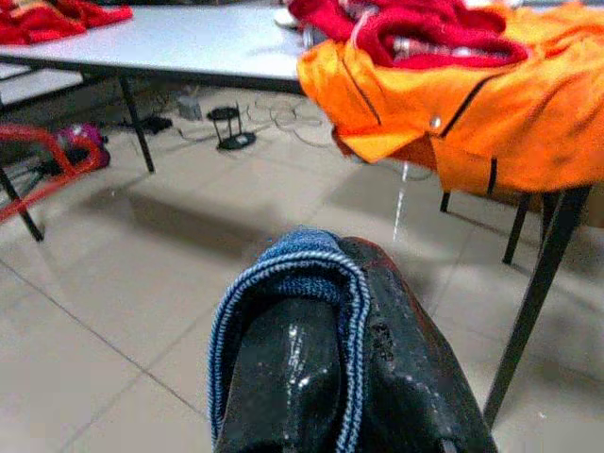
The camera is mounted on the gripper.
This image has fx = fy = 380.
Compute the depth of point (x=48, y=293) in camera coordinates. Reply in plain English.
Point (x=48, y=293) is at a depth of 119.6 cm.

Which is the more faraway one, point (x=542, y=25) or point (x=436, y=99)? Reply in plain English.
Of point (x=542, y=25) and point (x=436, y=99), the camera is farther from point (x=542, y=25).

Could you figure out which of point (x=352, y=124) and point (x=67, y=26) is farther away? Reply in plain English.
Between point (x=352, y=124) and point (x=67, y=26), the one lying at greater depth is point (x=67, y=26).

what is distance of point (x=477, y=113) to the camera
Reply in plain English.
The scene depth at point (x=477, y=113) is 40.7 cm.

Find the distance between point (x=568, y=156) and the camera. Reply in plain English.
Point (x=568, y=156) lies at roughly 38.0 cm from the camera.

